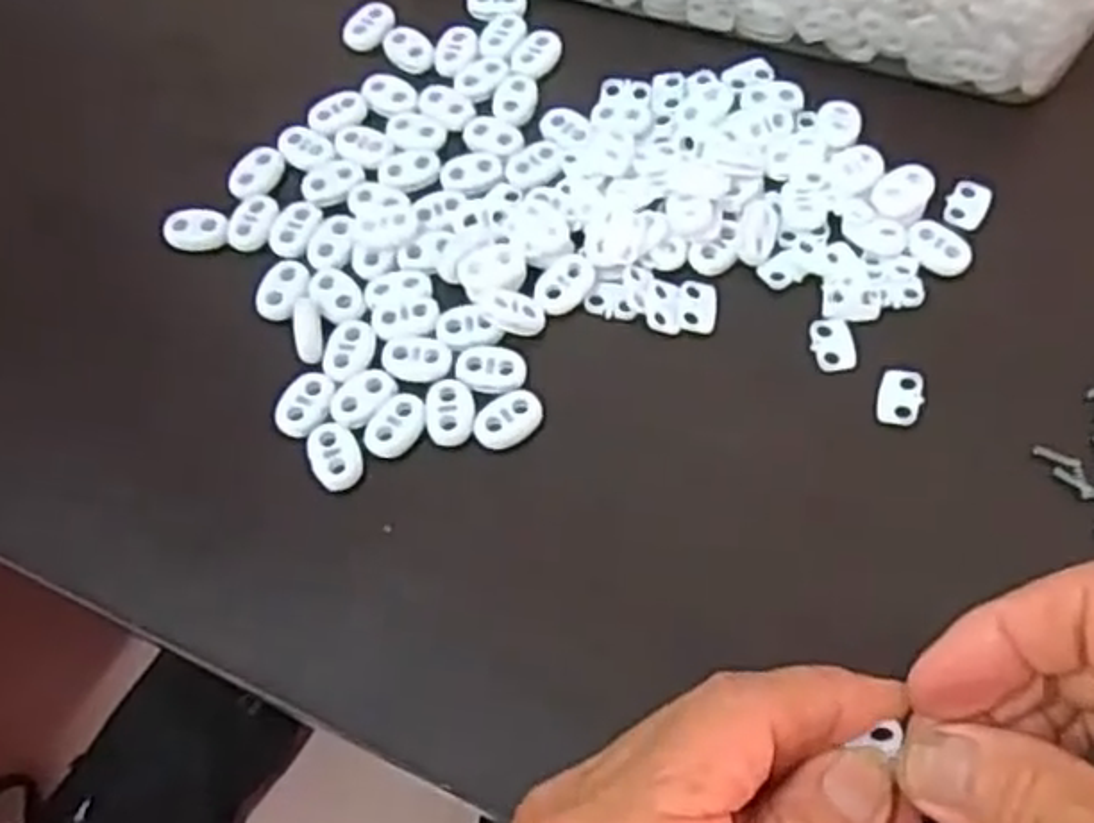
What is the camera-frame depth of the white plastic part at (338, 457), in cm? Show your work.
Opposite edges: (334, 422), (334, 493)
Physical span across the line of sight ≈ 2.2 cm
Apparent span = 493 − 422 = 71 px
Focal length ≈ 1130 px
Distance = focal length × physical span / apparent span = 1130 × 2.2 / 71 = 35.0 cm
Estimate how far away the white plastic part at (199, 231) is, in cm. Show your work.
Opposite edges: (161, 230), (227, 230)
Physical span across the line of sight ≈ 2.3 cm
Apparent span = 227 − 161 = 66 px
Distance = focal length × physical span / apparent span = 1130 × 2.3 / 66 = 39.4 cm
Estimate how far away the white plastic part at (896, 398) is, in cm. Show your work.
Opposite edges: (900, 369), (900, 427)
Physical span across the line of sight ≈ 1.8 cm
Apparent span = 427 − 369 = 58 px
Distance = focal length × physical span / apparent span = 1130 × 1.8 / 58 = 35.1 cm
